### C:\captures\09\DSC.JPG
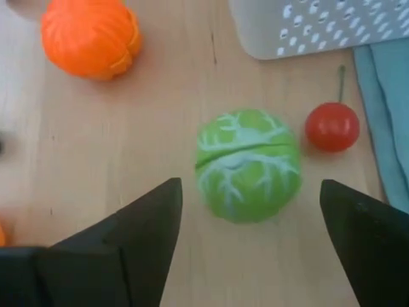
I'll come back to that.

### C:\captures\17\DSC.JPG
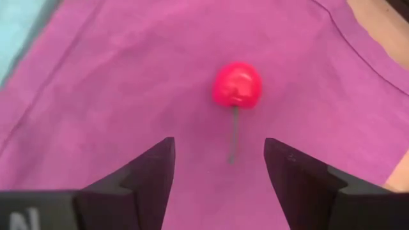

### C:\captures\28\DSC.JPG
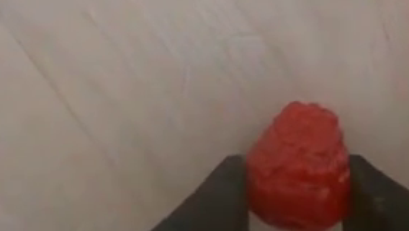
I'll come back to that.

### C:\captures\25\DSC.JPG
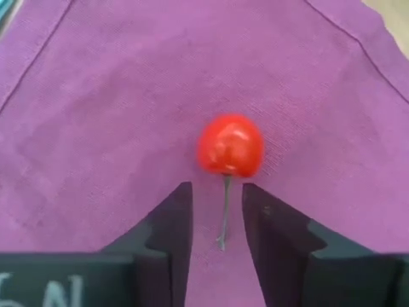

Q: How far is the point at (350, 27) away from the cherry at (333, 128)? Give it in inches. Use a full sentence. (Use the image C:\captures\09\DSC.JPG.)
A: The point at (350, 27) and the cherry at (333, 128) sit about 2.0 inches from each other.
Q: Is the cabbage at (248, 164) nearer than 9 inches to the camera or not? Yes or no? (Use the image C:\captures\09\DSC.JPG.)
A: yes
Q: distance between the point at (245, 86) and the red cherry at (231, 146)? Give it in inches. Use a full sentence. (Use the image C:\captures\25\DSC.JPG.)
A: The point at (245, 86) and the red cherry at (231, 146) sit about 1.1 inches from each other.
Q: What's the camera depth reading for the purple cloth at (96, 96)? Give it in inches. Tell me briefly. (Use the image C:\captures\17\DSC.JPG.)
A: The depth at the purple cloth at (96, 96) is 4.1 inches.
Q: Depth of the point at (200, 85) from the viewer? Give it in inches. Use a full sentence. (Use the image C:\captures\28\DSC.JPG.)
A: In camera coordinates, the point at (200, 85) has a depth of 3.8 inches.
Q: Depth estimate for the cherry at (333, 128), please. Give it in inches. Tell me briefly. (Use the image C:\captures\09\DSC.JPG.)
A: The depth of the cherry at (333, 128) is 5.1 inches.
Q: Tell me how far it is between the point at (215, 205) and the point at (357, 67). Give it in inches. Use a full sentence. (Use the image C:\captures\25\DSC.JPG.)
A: Measured in 3D, the distance from the point at (215, 205) to the point at (357, 67) is 3.4 inches.
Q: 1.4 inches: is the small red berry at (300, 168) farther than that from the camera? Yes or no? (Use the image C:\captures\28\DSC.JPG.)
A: yes
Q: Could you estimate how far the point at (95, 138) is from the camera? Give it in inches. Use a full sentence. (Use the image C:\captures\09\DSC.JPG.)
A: The distance from the camera to the point at (95, 138) is 6.7 inches.
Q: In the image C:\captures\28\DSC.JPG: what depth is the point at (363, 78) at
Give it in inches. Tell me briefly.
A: The point at (363, 78) sits 3.7 inches from the camera.
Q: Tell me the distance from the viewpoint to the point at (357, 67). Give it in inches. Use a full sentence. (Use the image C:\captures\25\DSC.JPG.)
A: The distance from the camera to the point at (357, 67) comes out to 4.8 inches.
